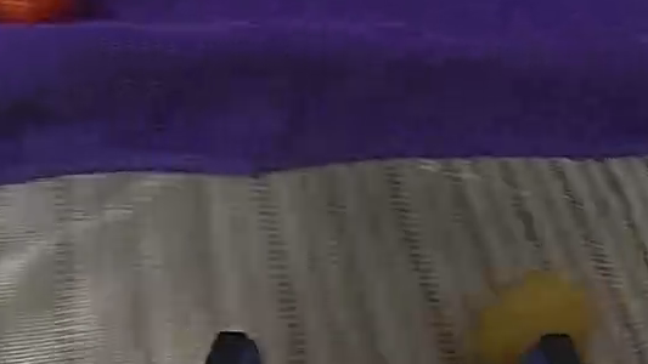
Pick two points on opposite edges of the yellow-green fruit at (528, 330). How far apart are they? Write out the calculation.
True size ≈ 2.7 cm
Edge pixels: (473, 359), (589, 299)
Size in the image = √((589 − 473)² + (359 − 299)²) = 131 px
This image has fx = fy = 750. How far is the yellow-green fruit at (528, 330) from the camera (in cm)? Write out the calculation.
Depth = focal length × true size ÷ size in the image = 750 × 2.7 ÷ 131 = 15.5 cm
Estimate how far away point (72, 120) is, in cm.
14.6
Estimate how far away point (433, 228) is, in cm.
17.8
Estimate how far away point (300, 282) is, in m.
0.160
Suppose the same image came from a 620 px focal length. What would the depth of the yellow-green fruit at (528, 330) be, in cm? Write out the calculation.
Depth = focal length × true size ÷ size in the image = 620 × 2.7 ÷ 131 = 12.8 cm
